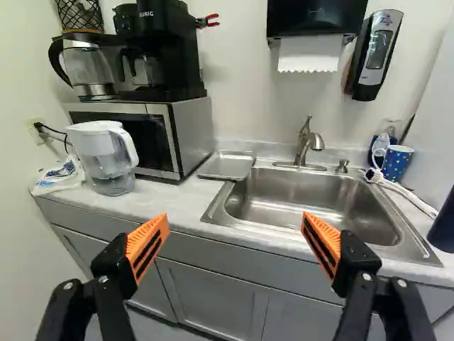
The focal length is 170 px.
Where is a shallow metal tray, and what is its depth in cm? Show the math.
Position in the image: (228, 165)
Edge pixels: (204, 163), (251, 166)
Apparent size = √((251 − 204)² + (166 − 163)²) = 47 px
Physical size ≈ 23.3 cm
Distance = focal length × physical size / apparent size = 170 × 23.3 / 47 = 84.3 cm
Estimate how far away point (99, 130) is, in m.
0.519
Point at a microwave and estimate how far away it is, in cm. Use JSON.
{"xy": [171, 133], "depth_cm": 59.8}
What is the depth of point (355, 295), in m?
0.093
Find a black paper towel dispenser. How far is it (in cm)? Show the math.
Position in the image: (291, 17)
Edge pixels: (267, 19), (363, 19)
Apparent size = 363 − 267 = 96 px
Physical size ≈ 28.6 cm
Distance = focal length × physical size / apparent size = 170 × 28.6 / 96 = 50.6 cm
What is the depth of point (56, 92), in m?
0.716
